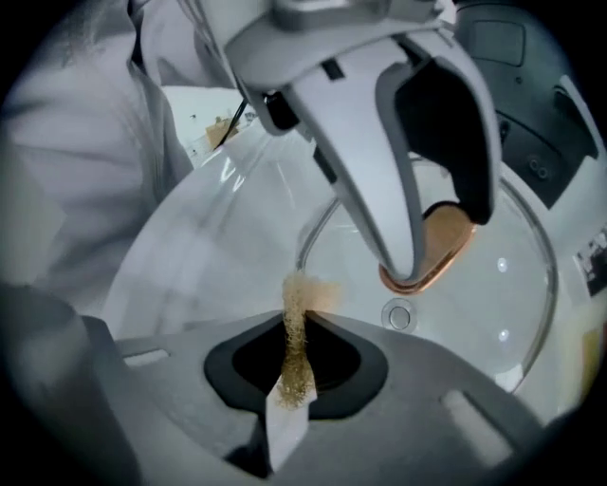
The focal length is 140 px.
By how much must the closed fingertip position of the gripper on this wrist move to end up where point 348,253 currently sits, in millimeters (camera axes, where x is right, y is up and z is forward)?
(91, 27, 140)

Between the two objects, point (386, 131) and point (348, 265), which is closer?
point (386, 131)

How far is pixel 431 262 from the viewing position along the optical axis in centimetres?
8.5

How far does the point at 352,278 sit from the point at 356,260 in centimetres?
3.4

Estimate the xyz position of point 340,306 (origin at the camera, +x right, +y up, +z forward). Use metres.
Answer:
(0.060, -0.104, 0.206)

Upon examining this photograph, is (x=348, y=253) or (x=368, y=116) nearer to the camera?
(x=368, y=116)

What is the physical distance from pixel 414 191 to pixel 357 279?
20.2 cm

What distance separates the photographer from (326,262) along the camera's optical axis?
0.239 meters

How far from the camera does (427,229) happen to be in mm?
94

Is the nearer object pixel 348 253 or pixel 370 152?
pixel 370 152

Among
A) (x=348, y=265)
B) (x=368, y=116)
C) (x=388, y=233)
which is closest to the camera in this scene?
(x=368, y=116)

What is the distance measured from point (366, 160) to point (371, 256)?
231 mm

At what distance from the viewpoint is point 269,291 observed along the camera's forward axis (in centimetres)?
20.6

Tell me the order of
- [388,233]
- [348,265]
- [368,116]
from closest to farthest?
[368,116], [388,233], [348,265]

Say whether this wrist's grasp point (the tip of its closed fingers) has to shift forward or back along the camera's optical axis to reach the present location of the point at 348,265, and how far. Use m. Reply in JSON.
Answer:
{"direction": "forward", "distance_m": 0.132}

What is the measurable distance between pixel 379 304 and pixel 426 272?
0.142 m

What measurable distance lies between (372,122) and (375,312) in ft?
0.774

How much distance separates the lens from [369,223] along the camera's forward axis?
0.060 meters

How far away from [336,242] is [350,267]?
5.0 centimetres

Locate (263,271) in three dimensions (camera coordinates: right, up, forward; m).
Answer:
(-0.060, -0.051, 0.216)

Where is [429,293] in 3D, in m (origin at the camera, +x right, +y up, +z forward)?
(0.215, -0.091, 0.184)

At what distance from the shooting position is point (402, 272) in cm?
7.2

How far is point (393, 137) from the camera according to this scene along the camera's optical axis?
0.041 meters

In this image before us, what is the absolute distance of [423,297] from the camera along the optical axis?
0.185 metres

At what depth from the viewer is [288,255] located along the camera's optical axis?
232 millimetres

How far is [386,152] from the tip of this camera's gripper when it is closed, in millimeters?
113
